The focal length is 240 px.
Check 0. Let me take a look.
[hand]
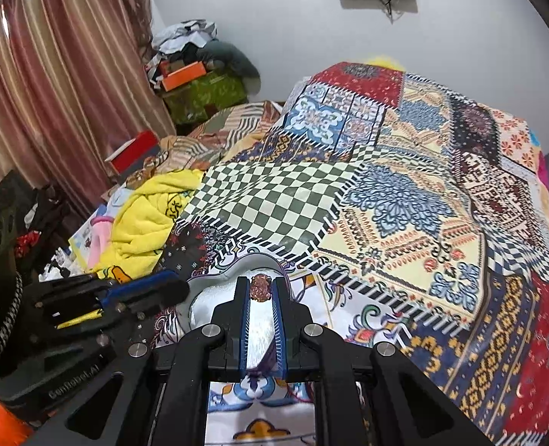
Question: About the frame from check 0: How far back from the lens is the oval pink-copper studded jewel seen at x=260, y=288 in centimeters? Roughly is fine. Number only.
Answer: 12

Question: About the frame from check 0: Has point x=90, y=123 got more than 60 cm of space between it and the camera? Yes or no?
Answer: Yes

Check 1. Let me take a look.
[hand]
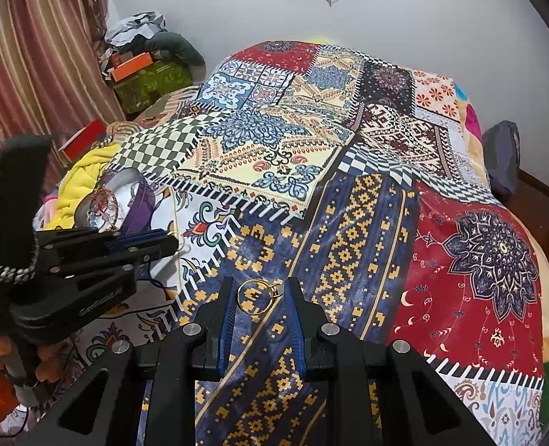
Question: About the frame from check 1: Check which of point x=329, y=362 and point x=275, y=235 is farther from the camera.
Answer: point x=275, y=235

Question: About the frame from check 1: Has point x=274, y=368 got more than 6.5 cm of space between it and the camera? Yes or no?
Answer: Yes

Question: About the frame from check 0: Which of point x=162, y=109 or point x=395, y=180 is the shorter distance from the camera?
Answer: point x=395, y=180

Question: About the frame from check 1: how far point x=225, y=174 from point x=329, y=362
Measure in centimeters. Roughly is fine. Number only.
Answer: 20

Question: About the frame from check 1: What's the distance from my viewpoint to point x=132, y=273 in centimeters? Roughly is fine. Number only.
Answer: 12

